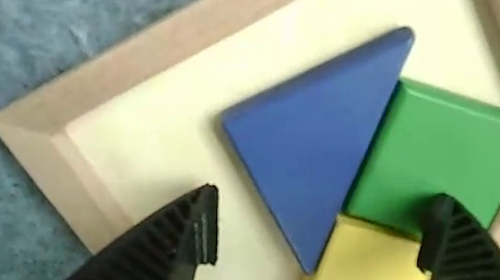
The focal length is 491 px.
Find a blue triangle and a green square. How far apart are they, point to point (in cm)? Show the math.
Blue triangle: pixel (320, 135), depth ≈ 11.2 cm
Green square: pixel (445, 157), depth ≈ 11.3 cm
Offset across the image ≈ 2.9 cm
Depth offset = 11.3 − 11.2 = 0.1 cm
Straight-line distance = √(offset across the image² + depth offset²) = √(2.9² + 0.1²) = 2.9 cm
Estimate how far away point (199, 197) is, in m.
0.11
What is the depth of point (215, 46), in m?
0.11
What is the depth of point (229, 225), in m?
0.13
